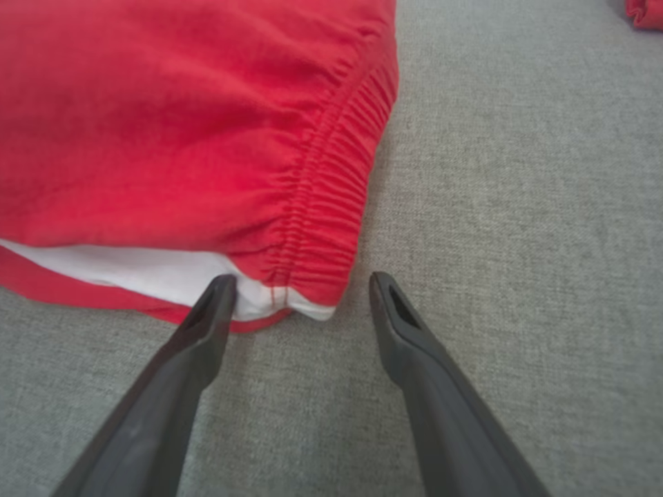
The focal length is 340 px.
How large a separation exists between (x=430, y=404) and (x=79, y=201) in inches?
3.86

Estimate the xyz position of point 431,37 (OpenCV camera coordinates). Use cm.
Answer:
(5.3, -11.2, 18.1)

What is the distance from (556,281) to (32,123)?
5.75 inches

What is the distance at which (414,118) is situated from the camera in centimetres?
14.2

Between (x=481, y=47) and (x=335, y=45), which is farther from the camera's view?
(x=481, y=47)

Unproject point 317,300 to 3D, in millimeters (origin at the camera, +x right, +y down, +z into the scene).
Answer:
(-4, 14, 92)

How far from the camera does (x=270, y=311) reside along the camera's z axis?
0.096 m

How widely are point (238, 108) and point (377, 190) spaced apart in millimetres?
58

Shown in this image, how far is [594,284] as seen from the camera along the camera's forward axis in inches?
3.87

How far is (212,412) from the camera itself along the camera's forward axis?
0.089m

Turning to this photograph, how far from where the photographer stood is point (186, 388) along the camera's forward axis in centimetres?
6.8

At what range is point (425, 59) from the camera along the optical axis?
0.552ft

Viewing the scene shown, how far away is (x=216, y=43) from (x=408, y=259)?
7.9 centimetres

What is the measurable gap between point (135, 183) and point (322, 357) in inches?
2.68

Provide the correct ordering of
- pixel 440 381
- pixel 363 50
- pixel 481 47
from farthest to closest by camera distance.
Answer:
pixel 481 47, pixel 363 50, pixel 440 381

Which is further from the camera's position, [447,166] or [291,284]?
[447,166]

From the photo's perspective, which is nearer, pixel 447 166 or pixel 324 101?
pixel 324 101

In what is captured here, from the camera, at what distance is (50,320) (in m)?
0.108

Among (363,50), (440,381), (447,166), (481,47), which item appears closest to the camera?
(440,381)

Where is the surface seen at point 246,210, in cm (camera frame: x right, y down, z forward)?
(-2.1, -0.9, 8.2)

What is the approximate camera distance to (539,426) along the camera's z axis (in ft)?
0.269

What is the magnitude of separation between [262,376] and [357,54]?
0.299 ft

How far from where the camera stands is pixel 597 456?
3.08 inches
